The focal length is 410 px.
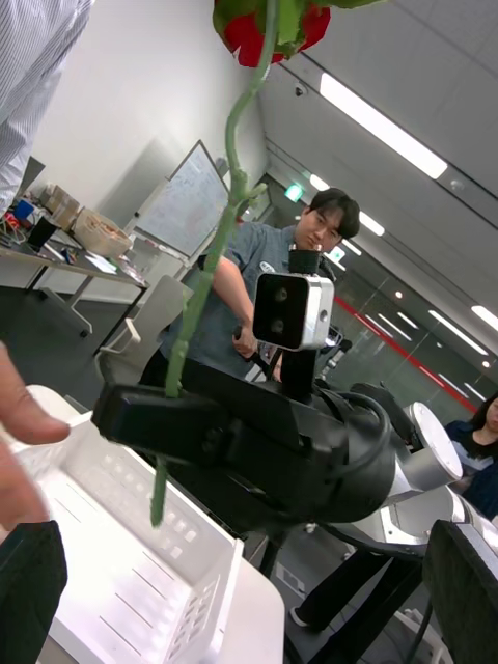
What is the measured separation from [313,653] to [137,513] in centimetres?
198.7

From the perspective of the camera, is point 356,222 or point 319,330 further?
point 356,222

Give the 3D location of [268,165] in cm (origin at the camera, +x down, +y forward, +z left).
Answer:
(-250.2, 608.2, -32.1)

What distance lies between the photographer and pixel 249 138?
198.44 inches

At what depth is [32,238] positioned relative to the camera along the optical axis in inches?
75.25

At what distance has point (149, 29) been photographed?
8.808 ft

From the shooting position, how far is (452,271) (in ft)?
16.484

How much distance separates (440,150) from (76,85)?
8.859 feet

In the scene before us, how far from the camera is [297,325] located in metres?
0.220

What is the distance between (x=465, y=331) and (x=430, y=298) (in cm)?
65.1

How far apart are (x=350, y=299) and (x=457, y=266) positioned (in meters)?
1.458

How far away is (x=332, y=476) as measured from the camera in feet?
0.703

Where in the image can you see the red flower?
[273, 27]

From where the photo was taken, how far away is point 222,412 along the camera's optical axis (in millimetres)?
204

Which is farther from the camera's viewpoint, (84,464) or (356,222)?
(356,222)

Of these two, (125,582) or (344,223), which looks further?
(344,223)

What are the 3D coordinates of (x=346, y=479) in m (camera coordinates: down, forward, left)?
(0.082, 0.226, -0.055)

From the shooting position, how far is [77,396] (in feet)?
8.405
